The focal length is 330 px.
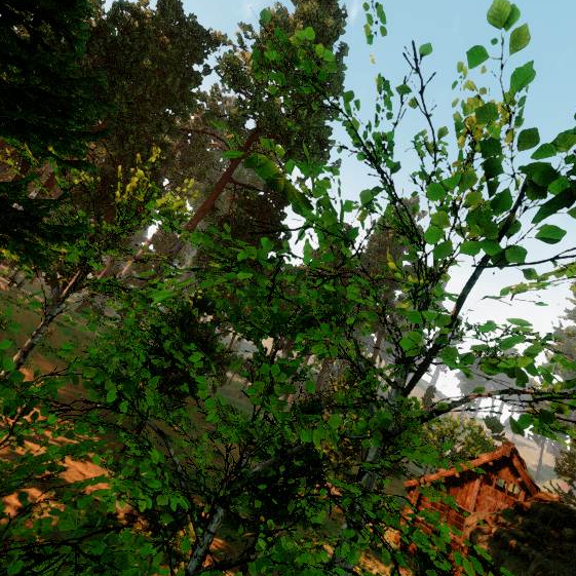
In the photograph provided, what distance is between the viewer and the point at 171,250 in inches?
1423

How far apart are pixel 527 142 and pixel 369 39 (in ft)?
9.81

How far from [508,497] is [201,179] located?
53.9 meters

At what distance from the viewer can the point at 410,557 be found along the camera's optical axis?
62.8 ft

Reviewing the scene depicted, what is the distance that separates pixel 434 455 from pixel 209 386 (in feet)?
181

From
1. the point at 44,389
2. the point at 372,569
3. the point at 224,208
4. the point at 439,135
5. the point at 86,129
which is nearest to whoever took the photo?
the point at 44,389

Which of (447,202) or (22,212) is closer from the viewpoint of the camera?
(22,212)

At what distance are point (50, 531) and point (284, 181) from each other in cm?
449

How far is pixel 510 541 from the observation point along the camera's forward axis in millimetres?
12836

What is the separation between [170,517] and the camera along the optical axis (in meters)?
3.76

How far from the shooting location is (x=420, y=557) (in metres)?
13.3

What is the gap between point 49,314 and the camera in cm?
1345

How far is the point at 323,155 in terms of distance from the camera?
124ft

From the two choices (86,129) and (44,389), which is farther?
(86,129)

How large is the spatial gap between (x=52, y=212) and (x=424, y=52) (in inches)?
3042

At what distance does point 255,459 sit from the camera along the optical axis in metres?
6.22

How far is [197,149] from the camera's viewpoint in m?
54.5

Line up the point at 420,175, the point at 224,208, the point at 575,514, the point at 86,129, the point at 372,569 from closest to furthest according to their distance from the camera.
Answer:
the point at 420,175 < the point at 575,514 < the point at 372,569 < the point at 86,129 < the point at 224,208

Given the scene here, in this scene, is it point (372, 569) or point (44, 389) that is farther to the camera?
point (372, 569)

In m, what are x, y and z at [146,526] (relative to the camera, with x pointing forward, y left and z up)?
(11.14, 4.74, -7.97)

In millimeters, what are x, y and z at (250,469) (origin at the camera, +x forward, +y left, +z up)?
(4967, 567, -2716)

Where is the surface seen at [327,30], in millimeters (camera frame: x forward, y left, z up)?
(38739, -4680, 30837)

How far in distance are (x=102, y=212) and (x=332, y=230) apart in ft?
127
